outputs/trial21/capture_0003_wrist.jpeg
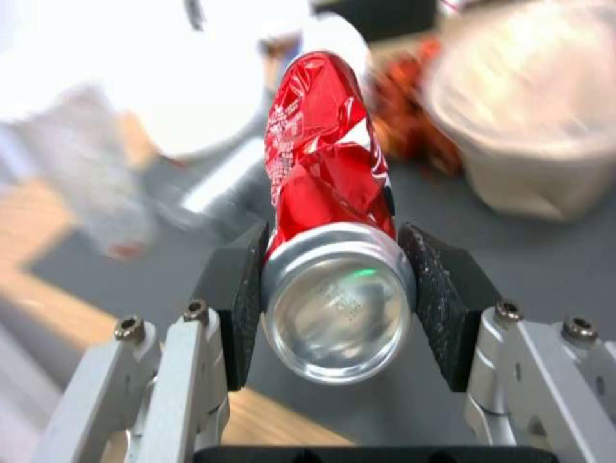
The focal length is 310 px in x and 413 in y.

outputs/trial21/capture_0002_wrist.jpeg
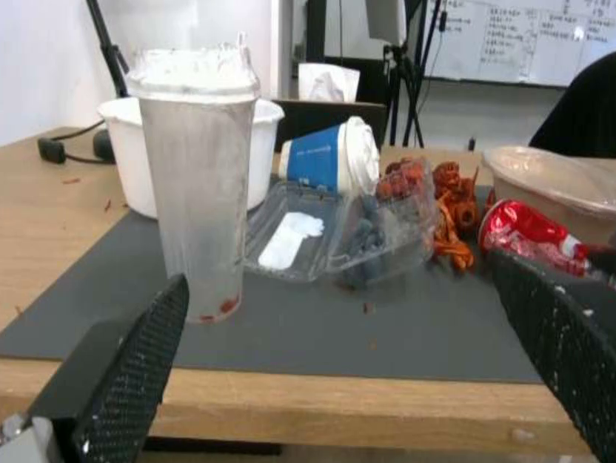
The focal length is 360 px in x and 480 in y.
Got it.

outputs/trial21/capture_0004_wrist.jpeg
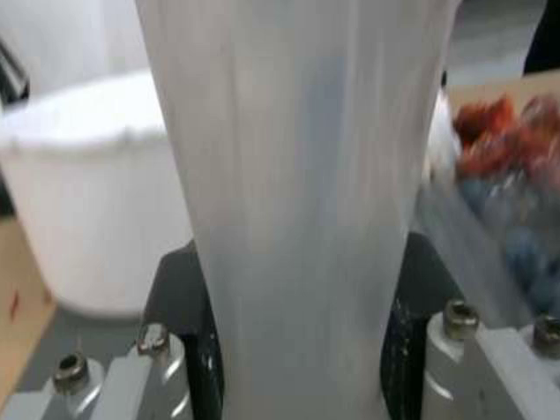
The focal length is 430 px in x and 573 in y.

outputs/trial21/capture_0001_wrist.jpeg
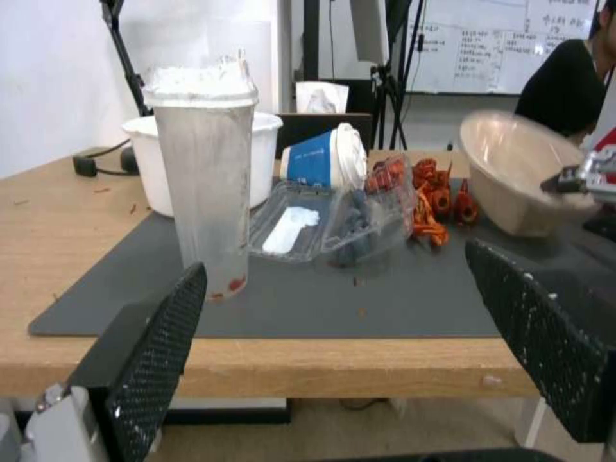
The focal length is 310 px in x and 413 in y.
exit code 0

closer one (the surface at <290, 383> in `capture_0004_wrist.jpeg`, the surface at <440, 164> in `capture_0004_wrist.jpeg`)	The surface at <290, 383> in `capture_0004_wrist.jpeg`
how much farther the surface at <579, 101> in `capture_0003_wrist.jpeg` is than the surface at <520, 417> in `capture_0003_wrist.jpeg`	16.0 centimeters
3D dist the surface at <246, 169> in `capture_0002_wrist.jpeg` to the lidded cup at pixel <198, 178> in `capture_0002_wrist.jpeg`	3.8 centimeters
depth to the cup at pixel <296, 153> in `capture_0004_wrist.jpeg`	6.8 centimeters
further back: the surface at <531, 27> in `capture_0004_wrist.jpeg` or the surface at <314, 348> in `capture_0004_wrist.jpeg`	The surface at <531, 27> in `capture_0004_wrist.jpeg`
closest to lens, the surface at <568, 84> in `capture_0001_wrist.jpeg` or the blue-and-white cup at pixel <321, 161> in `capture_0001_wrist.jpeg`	The blue-and-white cup at pixel <321, 161> in `capture_0001_wrist.jpeg`
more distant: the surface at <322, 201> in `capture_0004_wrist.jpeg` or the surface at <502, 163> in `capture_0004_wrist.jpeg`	The surface at <502, 163> in `capture_0004_wrist.jpeg`
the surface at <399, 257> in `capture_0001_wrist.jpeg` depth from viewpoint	34.2 centimeters
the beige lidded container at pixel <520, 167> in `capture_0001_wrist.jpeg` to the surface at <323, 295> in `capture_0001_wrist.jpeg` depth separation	15.2 centimeters
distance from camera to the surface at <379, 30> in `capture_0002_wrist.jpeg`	147.6 centimeters
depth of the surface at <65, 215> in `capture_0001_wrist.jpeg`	44.3 centimeters
